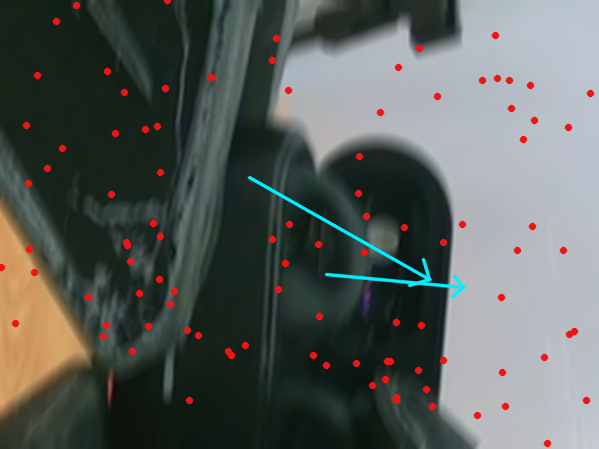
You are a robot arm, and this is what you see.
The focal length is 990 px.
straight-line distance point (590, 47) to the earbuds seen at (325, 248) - 73.1 cm
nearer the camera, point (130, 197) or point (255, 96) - point (130, 197)
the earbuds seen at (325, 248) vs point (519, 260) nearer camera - the earbuds seen at (325, 248)
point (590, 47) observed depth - 81.7 cm
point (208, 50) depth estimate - 12.3 cm
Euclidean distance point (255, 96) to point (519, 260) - 65.1 cm
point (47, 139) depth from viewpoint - 12.8 cm
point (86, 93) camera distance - 12.7 cm
